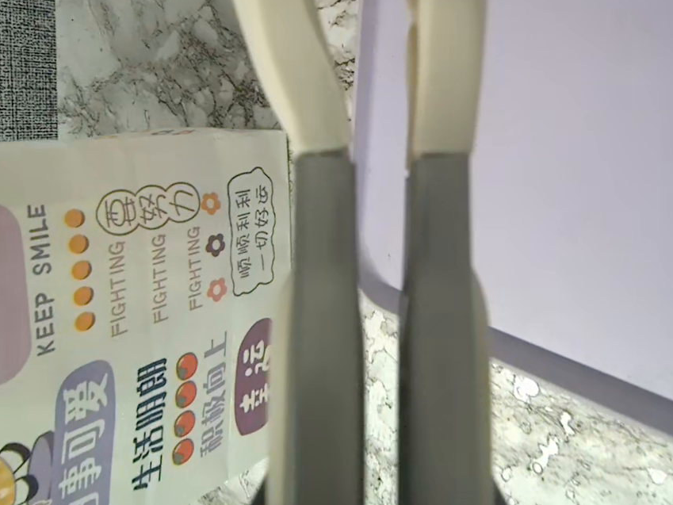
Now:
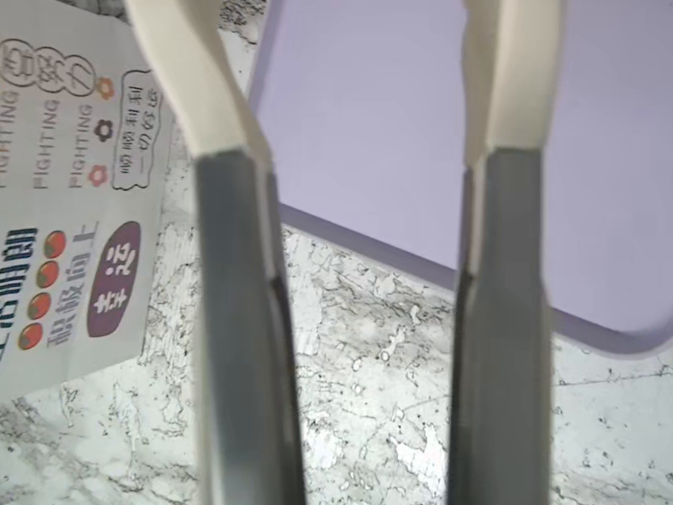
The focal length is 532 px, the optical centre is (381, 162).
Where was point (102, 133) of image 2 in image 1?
[214, 248]
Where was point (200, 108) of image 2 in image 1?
moved
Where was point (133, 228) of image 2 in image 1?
[264, 325]
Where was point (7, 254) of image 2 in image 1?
[142, 389]
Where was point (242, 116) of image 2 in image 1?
moved
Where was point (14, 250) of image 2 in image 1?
[148, 383]
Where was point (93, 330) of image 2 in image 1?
[243, 429]
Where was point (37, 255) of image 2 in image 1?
[172, 381]
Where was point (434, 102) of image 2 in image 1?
[547, 171]
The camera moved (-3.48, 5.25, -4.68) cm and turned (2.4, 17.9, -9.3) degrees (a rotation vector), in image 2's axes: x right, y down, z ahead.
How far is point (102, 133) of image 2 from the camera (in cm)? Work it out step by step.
Match in image 1: (214, 248)
Lens distortion: small
With the camera's turn undone = (214, 248) rotated by (-2.4, -17.9, 9.3) degrees = (-15, 240)
Parallax in x = -15 - 102 = -117 px
Pixels from centre = -15 - 381 = -396 px
Depth = (focal length * move right - pixels from centre * move ahead) / parallax = (532 * (-3.48) - (-396) * (-4.68)) / (-117) = (-1851.36 - 1853.28) / (-117) = -3704.64 / (-117) = 31.7 cm
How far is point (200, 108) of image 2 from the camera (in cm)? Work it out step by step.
Match in image 1: it moved, so can't triangulate
Estimated depth ~ 7.0 cm
